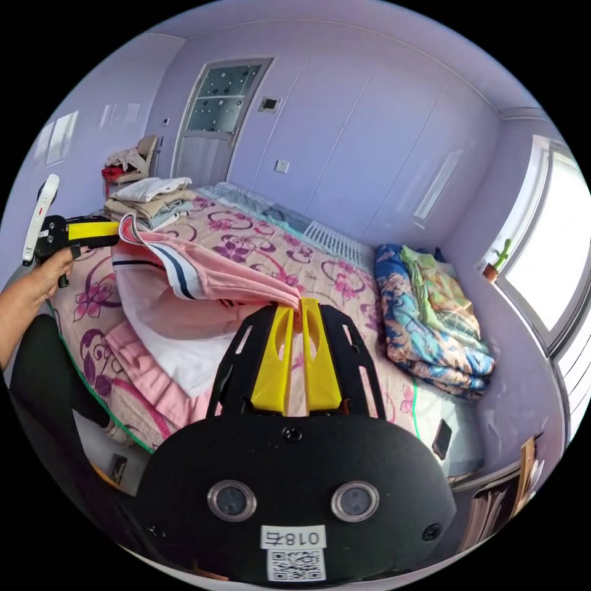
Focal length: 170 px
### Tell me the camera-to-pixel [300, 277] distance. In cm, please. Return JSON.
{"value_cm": 69.0}

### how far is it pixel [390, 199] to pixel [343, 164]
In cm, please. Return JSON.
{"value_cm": 47.2}

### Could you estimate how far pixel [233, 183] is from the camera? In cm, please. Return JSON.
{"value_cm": 137.3}

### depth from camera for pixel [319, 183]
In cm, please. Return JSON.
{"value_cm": 122.9}

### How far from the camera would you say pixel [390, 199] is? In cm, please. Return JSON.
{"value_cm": 114.7}

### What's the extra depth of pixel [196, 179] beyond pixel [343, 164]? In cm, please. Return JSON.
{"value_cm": 30.6}

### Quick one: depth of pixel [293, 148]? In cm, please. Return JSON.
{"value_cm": 109.6}

